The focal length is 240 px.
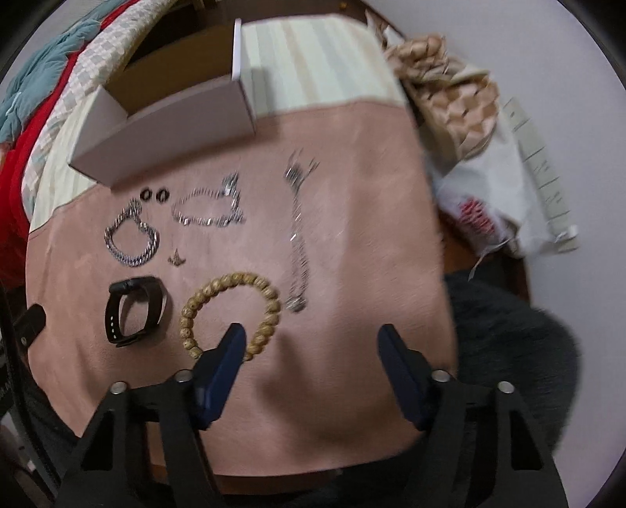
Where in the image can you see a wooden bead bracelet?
(231,309)

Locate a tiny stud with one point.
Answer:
(177,259)

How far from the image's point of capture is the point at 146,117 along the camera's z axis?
0.402ft

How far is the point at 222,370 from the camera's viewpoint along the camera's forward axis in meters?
0.080

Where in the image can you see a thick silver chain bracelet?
[131,238]

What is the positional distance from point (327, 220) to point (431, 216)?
8.6 cm

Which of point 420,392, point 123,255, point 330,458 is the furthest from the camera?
point 123,255

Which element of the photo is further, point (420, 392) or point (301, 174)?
point (301, 174)

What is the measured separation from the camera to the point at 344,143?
18.4cm

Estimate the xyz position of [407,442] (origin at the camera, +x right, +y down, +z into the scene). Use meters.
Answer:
(0.078, 0.143, 0.145)

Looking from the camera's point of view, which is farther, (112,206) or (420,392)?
(112,206)

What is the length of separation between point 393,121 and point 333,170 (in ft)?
0.281

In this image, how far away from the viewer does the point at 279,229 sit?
0.174m

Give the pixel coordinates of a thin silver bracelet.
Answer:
[209,209]

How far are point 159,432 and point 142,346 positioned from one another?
8.6cm

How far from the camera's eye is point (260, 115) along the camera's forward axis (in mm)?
190

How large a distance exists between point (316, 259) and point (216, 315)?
0.085 m

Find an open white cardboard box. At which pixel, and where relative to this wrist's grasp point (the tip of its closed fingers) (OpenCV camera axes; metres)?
[168, 117], offset (-0.109, -0.148, 0.004)

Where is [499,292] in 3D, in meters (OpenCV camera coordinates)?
(0.205, 0.030, 0.203)

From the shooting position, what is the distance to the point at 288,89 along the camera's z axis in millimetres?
195

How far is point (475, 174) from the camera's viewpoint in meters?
0.463

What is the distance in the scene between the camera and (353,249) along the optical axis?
17.1 centimetres

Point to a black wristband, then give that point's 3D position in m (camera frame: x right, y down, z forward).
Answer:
(135, 311), at (-0.154, 0.040, 0.167)
